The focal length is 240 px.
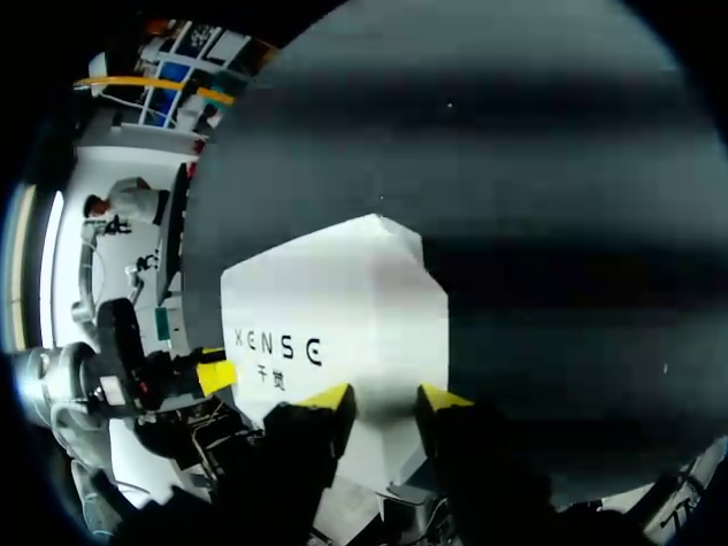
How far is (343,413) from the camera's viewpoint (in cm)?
8.8

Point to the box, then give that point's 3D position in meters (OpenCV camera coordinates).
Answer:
(330, 302), at (-0.016, 0.014, 0.112)

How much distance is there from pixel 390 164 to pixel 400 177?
1.4cm

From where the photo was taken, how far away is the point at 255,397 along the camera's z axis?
0.170 metres

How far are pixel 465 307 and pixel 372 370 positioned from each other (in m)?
0.061

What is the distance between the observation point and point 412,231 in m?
0.132

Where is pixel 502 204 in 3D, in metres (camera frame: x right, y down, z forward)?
(0.072, -0.038, 0.109)

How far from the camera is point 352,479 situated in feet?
0.348

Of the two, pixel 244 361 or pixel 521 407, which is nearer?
pixel 521 407

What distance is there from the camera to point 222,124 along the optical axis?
45.9cm

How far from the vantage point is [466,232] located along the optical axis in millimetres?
121

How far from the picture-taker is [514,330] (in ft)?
0.337

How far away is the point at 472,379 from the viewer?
0.114 meters

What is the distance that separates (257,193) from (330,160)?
0.130 metres

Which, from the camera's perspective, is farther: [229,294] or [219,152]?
[219,152]

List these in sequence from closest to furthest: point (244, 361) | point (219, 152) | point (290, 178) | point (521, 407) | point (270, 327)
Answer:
point (521, 407) < point (270, 327) < point (244, 361) < point (290, 178) < point (219, 152)

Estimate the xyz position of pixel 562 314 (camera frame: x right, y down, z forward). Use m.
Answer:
(0.097, 0.019, 0.087)

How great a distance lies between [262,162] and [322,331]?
0.254 m
